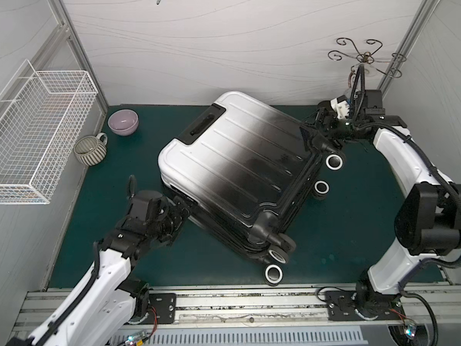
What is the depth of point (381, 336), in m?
0.714
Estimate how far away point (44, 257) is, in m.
0.850
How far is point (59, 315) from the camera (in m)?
0.442
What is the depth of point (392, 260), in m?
0.591
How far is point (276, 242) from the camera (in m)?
0.673
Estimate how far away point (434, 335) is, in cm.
70.6
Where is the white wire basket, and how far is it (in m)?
(17, 150), 0.696 m
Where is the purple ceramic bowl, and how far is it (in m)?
(123, 122), 1.142 m
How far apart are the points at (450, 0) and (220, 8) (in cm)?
71.4
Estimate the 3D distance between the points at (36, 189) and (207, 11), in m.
0.718
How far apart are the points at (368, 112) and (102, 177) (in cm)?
90.8
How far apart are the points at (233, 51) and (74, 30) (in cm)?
56.5
